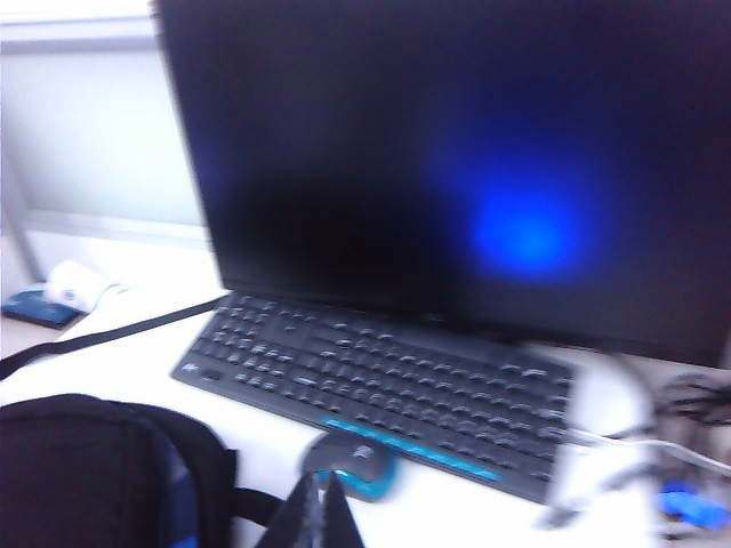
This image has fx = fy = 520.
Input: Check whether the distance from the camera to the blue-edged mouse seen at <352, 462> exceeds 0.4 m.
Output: Yep
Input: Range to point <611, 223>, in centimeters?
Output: 45
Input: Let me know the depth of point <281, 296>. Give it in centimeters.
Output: 64
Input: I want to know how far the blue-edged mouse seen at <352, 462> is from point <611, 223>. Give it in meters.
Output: 0.31
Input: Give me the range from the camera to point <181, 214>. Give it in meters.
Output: 0.72
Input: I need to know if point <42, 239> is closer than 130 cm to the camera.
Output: Yep
